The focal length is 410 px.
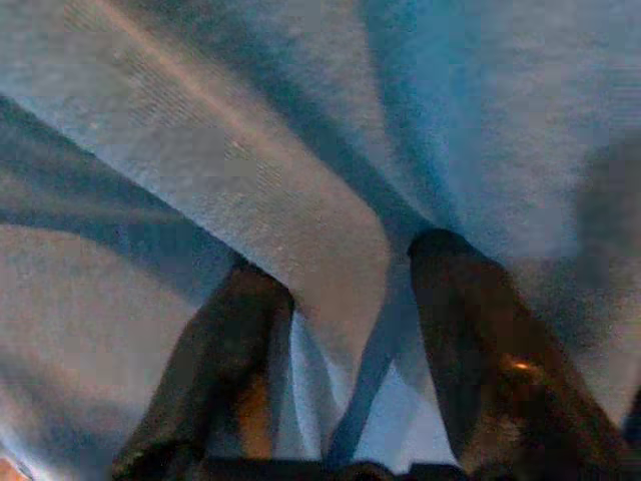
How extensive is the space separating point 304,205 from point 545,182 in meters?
0.045

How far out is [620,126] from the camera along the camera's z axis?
6.7 centimetres

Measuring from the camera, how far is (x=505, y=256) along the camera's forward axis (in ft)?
0.294

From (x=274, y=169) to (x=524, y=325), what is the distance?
1.88 inches

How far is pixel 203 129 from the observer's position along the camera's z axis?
6.3 centimetres

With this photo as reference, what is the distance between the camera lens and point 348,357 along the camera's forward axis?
0.107 m

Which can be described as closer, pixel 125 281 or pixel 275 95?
pixel 275 95

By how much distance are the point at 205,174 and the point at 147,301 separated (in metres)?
0.042

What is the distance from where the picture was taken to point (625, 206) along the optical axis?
73mm

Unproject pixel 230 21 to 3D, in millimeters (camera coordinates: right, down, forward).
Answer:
(-13, -32, 61)

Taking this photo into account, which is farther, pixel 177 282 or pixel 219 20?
pixel 177 282

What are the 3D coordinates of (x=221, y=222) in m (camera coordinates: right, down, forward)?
(-0.017, -0.002, 0.070)

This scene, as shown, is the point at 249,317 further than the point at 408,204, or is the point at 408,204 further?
the point at 408,204

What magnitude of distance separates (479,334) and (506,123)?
0.118 feet

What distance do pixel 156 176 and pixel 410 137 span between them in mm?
45

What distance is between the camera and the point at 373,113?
7.3cm

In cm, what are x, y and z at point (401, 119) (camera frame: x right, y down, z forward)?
(1.5, -2.1, 7.4)

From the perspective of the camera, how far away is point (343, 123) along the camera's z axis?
0.243ft

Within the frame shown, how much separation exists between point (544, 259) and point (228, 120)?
0.228ft

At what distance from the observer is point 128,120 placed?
0.060 m

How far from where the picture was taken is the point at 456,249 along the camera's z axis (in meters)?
0.083
